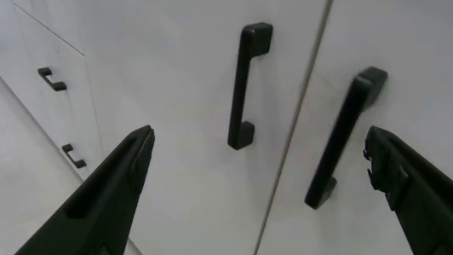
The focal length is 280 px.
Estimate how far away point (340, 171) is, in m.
0.19
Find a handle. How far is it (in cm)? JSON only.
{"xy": [368, 82], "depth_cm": 13.7}
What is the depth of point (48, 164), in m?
0.95
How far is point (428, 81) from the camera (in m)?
0.14
